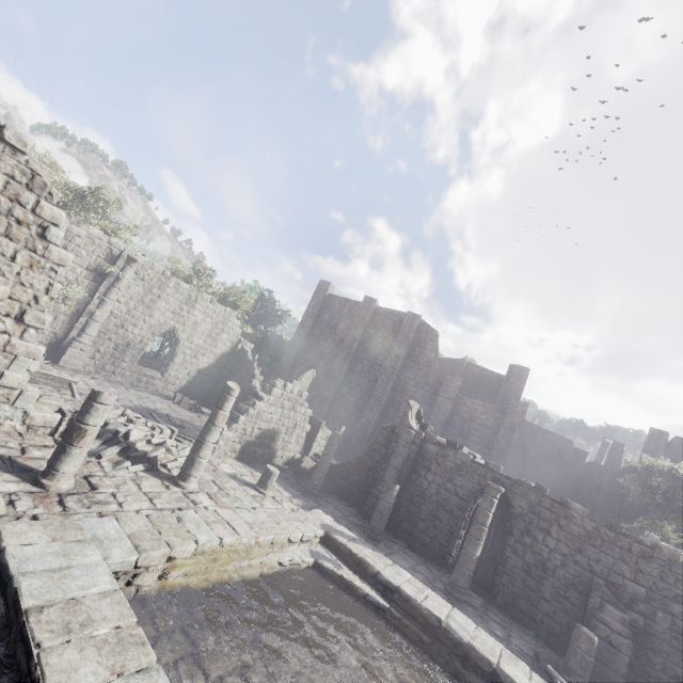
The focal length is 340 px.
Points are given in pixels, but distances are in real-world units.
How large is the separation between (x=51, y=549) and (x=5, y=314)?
6061 mm

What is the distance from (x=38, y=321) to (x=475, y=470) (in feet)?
53.4

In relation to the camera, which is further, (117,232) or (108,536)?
(117,232)

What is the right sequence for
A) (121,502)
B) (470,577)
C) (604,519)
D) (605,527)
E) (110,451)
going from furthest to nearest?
(604,519)
(605,527)
(470,577)
(110,451)
(121,502)

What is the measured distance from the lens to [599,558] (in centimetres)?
1217

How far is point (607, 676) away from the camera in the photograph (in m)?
10.4

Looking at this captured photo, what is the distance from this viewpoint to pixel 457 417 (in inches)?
1066

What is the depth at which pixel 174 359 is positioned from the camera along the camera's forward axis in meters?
22.0

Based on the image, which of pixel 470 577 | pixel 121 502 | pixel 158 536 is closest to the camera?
pixel 158 536

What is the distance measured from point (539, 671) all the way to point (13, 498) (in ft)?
44.8

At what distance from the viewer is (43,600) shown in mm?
4543

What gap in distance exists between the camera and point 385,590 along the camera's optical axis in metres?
9.78

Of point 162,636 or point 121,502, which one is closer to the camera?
point 162,636

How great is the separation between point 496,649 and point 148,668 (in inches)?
338

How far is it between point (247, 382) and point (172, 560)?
17371 mm

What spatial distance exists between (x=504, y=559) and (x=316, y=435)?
10317 millimetres

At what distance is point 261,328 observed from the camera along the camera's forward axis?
37531 millimetres

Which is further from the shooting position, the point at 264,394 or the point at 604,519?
the point at 604,519

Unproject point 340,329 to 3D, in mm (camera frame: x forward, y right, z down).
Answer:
(31812, -50, -1143)

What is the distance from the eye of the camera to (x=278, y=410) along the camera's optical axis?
658 inches

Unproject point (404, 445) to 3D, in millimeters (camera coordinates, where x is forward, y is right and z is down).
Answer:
(16359, 3042, 4984)

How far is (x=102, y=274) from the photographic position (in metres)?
17.9

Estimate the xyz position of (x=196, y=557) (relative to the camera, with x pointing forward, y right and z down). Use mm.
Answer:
(7230, -3062, 4576)
